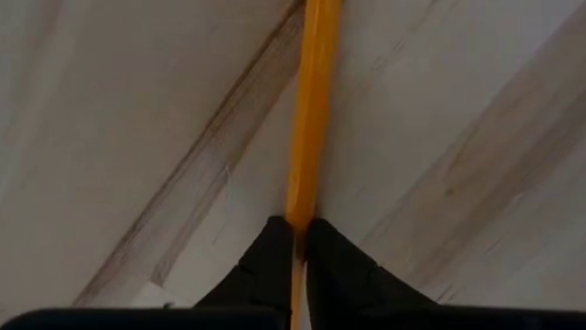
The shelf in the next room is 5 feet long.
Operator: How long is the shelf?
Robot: The shelf is 5 feet long.
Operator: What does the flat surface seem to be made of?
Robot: It seems to be made of wood.
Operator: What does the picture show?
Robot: A black gripper is positioned at an orange pencil-like stick over a pale, wood-grained surface.
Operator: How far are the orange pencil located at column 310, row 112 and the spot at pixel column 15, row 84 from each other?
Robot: 2.6 in
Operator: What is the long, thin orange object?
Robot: It looks like a pencil.
